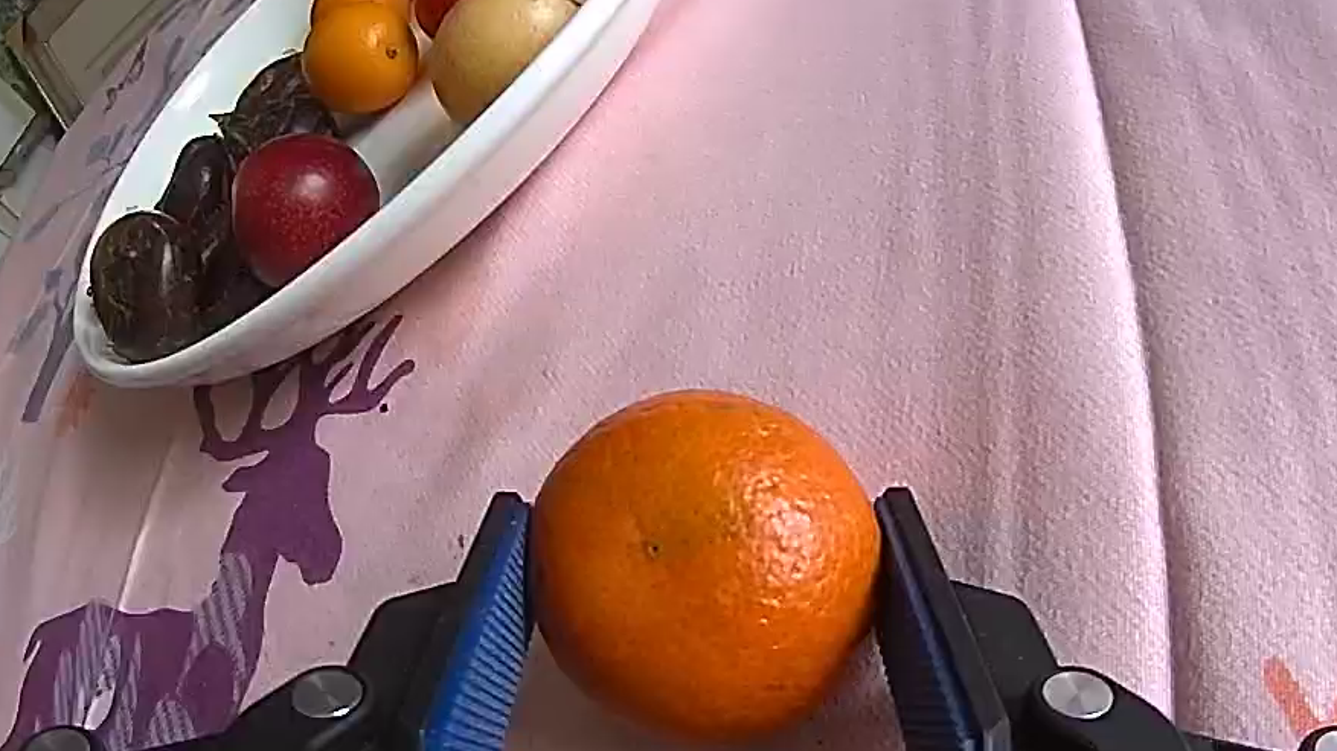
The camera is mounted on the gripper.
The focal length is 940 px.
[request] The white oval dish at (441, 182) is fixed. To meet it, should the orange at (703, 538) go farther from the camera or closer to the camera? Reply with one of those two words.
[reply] farther
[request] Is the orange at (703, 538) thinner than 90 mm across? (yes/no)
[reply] yes
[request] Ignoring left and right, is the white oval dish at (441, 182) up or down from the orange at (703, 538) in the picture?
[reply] up
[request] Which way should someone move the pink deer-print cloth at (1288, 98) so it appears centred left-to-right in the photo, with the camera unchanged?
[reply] left
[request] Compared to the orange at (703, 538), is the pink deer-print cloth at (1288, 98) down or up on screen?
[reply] up
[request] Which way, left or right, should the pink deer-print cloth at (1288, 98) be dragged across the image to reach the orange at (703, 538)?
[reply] left
